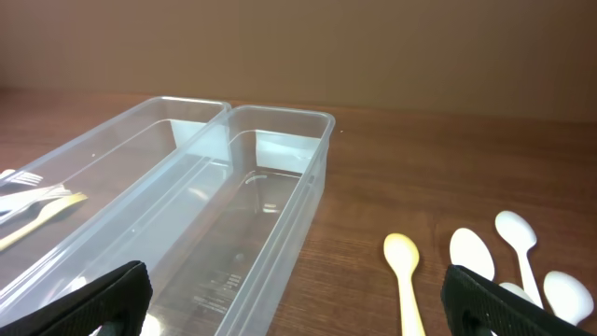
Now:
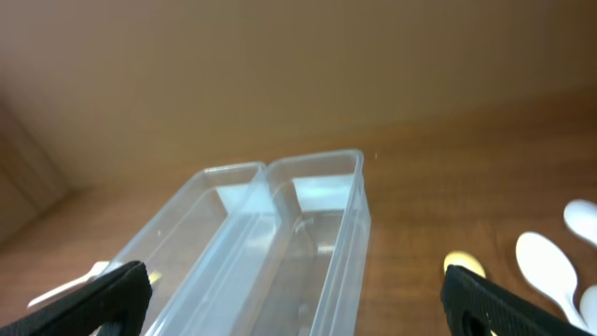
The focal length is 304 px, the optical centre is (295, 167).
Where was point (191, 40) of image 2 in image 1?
out of view
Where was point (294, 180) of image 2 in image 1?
[257, 131]
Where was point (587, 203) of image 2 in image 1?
[515, 214]
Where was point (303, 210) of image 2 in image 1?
[258, 165]
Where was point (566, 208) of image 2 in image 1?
[498, 215]
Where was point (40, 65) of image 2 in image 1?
out of view
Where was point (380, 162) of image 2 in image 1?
[344, 138]
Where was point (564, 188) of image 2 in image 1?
[501, 198]
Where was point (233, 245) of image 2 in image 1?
[178, 179]
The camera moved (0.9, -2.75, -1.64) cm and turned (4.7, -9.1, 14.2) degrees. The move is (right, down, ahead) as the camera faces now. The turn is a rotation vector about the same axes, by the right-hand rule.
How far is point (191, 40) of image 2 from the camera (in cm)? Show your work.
Same point in image 1: out of view, so can't triangulate
Depth by eye ≈ 58.7 cm
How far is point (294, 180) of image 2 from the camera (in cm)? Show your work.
Same point in image 1: (257, 131)
Lens distortion: small
Corrected for the turn = (257, 131) rotated by (-4.7, 9.1, -14.2) degrees = (301, 160)
Parallax in y = 160 - 180 = -20 px
Pixels from centre = 160 - 167 = -7 px
Depth = (focal length · move down - pixels from centre · move ahead) / parallax = (304 · (-2.75) - (-7) · (-1.64)) / (-20) = (-836 - 11.48) / (-20) = -847.48 / (-20) = 42.4 cm
